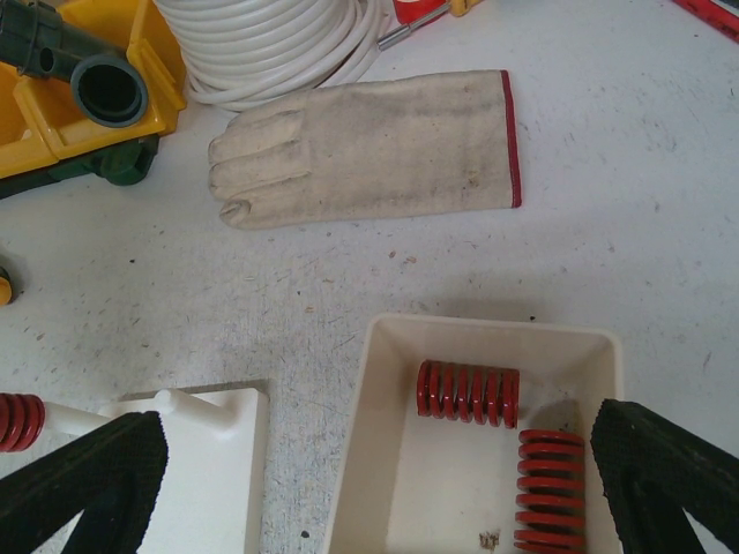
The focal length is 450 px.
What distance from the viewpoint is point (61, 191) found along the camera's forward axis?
451 millimetres

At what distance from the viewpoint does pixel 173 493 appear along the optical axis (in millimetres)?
263

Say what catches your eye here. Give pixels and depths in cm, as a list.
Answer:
- tray [485, 328]: 20.3 cm

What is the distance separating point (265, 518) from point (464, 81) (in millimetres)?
337

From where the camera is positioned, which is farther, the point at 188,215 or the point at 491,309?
the point at 188,215

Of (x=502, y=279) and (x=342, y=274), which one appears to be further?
(x=342, y=274)

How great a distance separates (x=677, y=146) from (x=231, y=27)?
1.099ft

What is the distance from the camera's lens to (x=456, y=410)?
9.26 inches

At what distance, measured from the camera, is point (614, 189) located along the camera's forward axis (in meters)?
0.292

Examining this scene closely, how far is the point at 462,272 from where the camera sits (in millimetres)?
294

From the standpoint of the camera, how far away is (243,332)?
318 mm

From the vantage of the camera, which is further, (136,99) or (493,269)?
(136,99)

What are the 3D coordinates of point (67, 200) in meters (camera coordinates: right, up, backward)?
(-0.298, 0.075, -0.442)

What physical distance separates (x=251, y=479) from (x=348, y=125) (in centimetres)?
25.9

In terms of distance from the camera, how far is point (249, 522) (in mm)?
246

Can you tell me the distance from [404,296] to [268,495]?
0.146m

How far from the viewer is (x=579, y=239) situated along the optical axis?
0.928 feet

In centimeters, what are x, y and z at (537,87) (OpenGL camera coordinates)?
(13.5, 14.8, -35.1)
